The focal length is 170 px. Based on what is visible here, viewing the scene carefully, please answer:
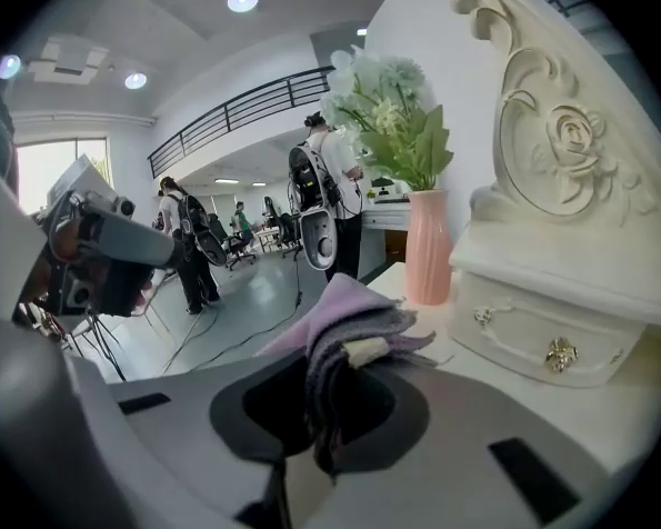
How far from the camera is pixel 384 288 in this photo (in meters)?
0.240

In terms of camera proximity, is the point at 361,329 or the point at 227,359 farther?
the point at 227,359

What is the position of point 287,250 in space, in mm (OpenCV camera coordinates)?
(-916, -296, 3466)

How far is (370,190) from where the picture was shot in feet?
5.904

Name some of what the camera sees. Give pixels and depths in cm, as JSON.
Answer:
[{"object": "cloth", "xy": [350, 323], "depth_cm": 8.5}]

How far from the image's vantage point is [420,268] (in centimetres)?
17.8

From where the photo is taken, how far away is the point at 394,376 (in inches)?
2.61

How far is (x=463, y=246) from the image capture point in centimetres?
10.7

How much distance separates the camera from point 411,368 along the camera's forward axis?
0.231 feet

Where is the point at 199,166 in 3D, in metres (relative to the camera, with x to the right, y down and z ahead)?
(-3.106, -2.376, 3.016)

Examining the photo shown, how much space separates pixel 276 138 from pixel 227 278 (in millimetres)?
2876

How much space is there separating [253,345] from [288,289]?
2.704 ft

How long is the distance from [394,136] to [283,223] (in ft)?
9.026

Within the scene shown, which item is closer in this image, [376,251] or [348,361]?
[348,361]

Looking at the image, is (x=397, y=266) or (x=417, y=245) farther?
(x=397, y=266)

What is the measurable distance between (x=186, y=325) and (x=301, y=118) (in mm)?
3833

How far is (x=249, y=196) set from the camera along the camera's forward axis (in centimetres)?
449.8

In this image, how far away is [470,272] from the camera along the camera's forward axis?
10.5 centimetres
